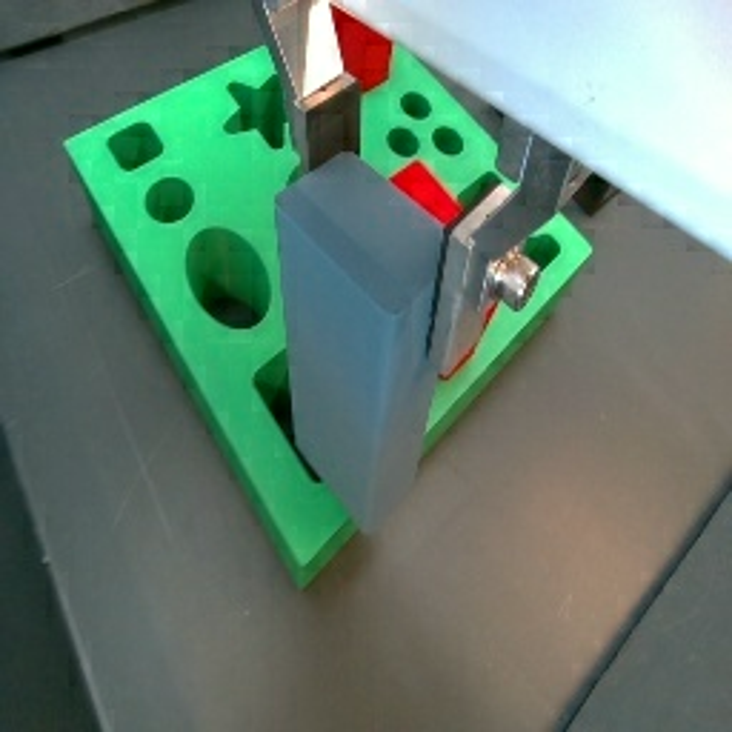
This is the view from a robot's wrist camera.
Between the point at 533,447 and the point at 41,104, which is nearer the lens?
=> The point at 533,447, it seems.
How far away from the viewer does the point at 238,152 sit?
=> 271 millimetres.
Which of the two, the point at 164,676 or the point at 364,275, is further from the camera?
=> The point at 164,676.
